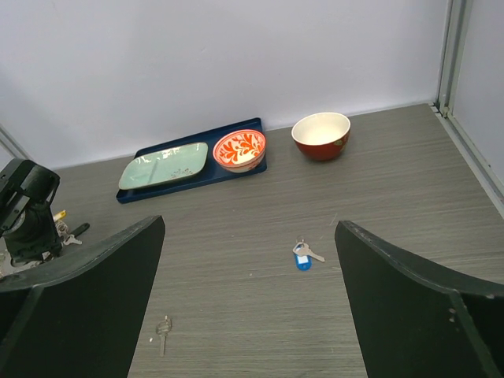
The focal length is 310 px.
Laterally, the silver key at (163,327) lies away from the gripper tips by 13.0 cm left.
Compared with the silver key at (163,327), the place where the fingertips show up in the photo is higher.
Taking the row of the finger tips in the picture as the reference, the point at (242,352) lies below it.
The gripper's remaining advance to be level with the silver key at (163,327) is 5.1 cm.
